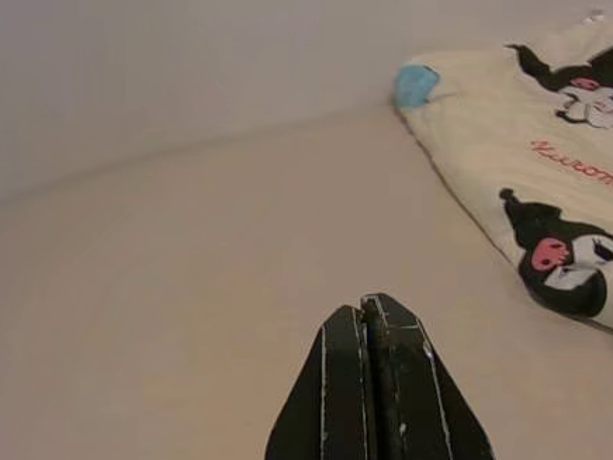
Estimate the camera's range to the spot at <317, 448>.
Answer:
Looks like 2.8 in.
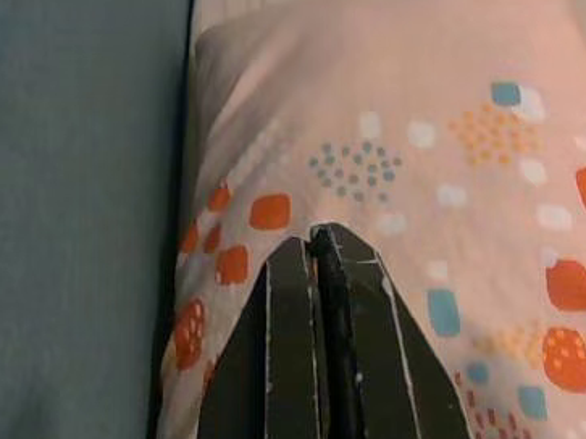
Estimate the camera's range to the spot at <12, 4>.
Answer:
Looks like 9.7 in.
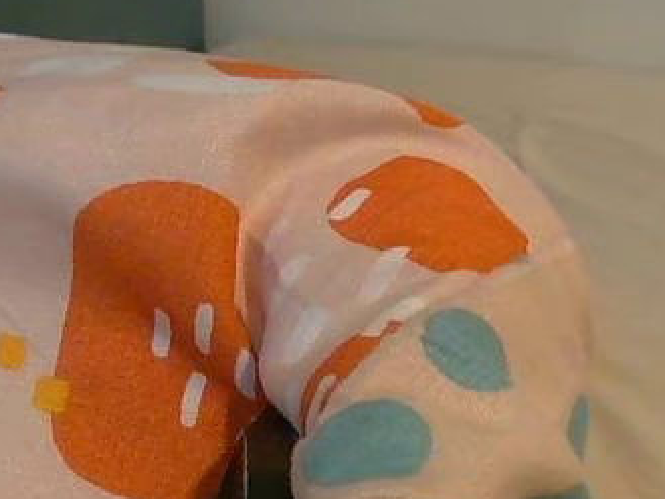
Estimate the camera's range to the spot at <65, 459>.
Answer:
Looks like 4.0 in.
